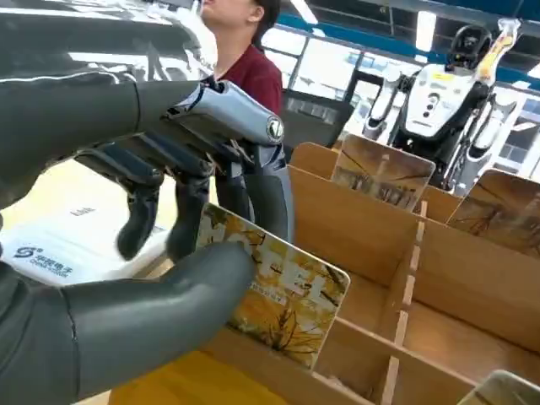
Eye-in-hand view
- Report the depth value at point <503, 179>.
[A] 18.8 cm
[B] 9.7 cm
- A
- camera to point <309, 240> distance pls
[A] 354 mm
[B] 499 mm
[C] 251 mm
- C
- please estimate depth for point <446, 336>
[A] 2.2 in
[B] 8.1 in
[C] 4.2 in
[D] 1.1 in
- B
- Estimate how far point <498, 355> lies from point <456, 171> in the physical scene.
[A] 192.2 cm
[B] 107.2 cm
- A
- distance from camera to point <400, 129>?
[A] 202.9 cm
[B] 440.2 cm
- A
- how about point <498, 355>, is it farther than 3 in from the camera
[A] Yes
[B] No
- A
